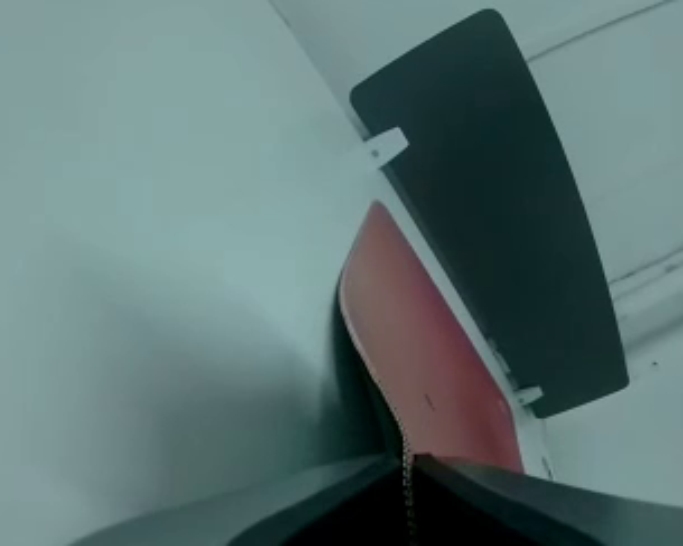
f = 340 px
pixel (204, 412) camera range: 0.10 m
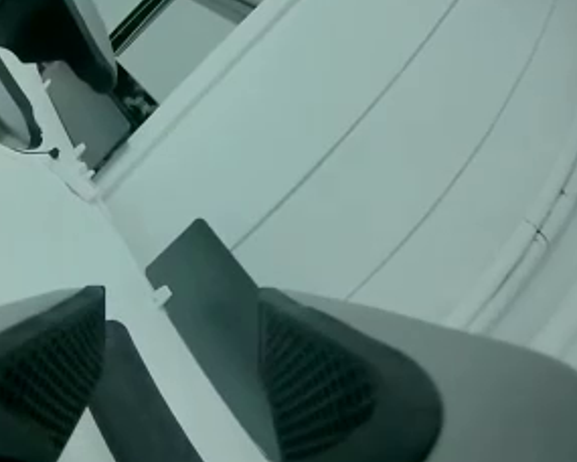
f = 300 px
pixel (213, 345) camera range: 0.72 m
